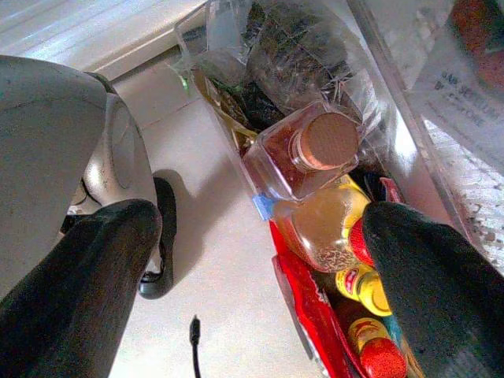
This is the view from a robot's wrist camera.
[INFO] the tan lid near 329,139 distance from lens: 19.2 cm
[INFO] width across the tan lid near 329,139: 3.5 cm
